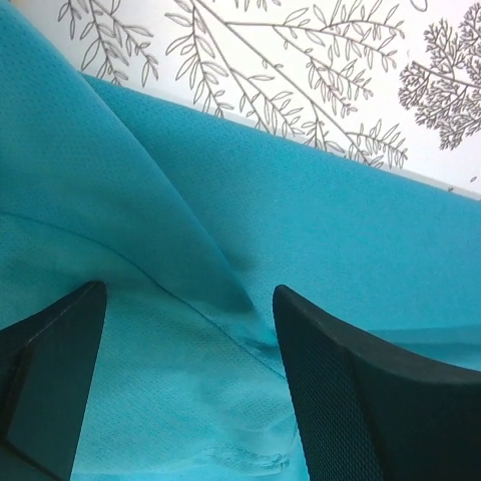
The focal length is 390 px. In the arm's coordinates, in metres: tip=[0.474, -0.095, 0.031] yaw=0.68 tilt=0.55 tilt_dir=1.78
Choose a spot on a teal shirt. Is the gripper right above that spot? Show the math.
Teal shirt: at (33, 179)
Spot straight below the gripper: (179, 280)
Error right in the picture ≈ -0.050 m
Error up in the picture ≈ 0.043 m
Picture right, in the arm's axes = (cos(yaw), sin(yaw)) = (cos(0.68), sin(0.68)) = (0.778, 0.629)
Picture up, in the arm's axes = (-sin(yaw), cos(yaw)) = (-0.629, 0.778)
Move = error right × picture right + error up × picture up = -0.050 × (0.778, 0.629) + 0.043 × (-0.629, 0.778) = (-0.066, 0.002) m
Target = tip + move = (0.474, -0.095) + (-0.066, 0.002) = (0.408, -0.093) m
Length of the move = √((-0.066)² + 0.002²) = 0.066 m
Lined up (within 0.02 m)? 0.066 ≥ 0.02, so no
